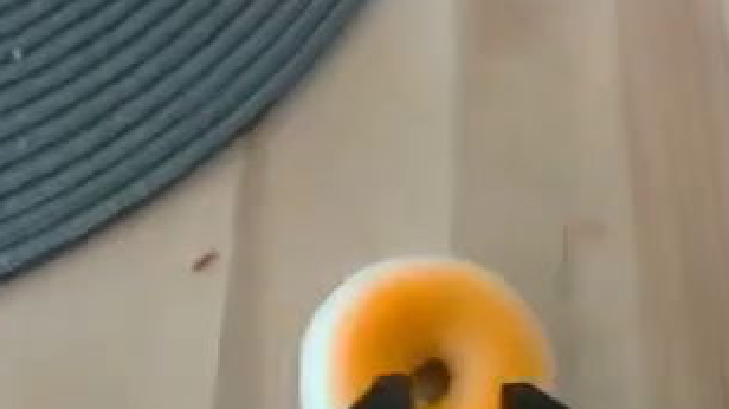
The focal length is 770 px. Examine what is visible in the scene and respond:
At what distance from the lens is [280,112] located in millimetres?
179

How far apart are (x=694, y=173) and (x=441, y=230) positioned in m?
0.068

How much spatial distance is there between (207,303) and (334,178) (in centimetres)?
3.9

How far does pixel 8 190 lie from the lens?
0.571 feet

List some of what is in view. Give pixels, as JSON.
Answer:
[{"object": "orange donut", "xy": [424, 360]}]

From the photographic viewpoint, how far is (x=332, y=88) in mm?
181

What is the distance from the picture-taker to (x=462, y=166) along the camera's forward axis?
0.175m

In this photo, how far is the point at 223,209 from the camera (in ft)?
0.575

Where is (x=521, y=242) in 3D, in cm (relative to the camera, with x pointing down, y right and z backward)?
(0.9, 3.5, -16.9)

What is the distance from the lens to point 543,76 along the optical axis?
0.188 metres

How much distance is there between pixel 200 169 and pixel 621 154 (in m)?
0.099

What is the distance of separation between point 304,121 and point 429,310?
5.6 centimetres

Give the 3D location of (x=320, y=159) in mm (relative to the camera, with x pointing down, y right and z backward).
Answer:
(-10, -10, -174)

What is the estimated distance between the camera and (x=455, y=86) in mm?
184

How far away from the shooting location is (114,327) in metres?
0.167
